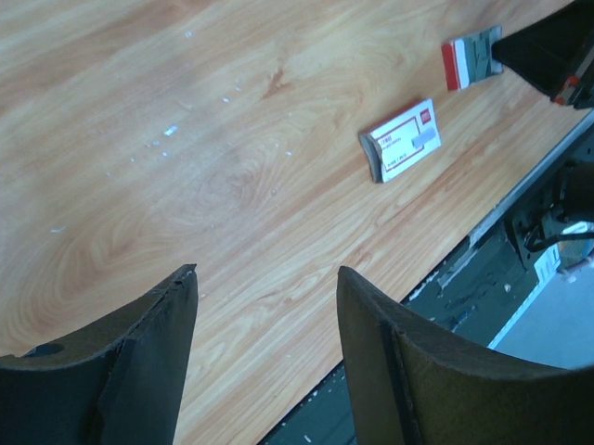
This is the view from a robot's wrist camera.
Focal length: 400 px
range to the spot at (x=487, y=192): 38.8 centimetres
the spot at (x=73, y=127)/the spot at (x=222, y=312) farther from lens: the spot at (x=222, y=312)
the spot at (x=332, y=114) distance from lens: 28.0 centimetres
